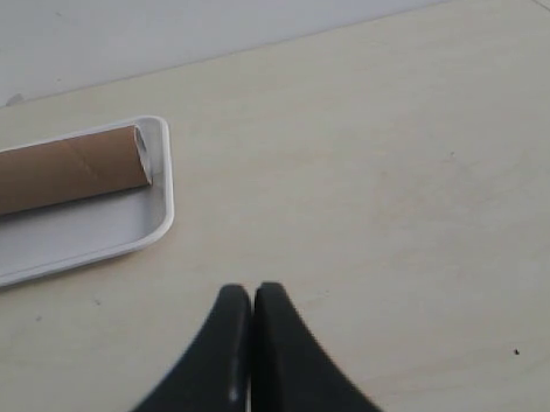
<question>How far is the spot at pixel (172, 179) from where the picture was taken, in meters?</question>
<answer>0.466m</answer>
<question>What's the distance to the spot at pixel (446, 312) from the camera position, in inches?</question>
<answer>13.4in</answer>
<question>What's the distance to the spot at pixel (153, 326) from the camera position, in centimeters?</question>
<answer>36.9cm</answer>
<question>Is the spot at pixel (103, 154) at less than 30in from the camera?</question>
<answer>Yes</answer>
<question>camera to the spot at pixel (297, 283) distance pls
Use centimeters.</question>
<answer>37.7cm</answer>
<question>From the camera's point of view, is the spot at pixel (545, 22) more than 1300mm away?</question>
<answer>No</answer>
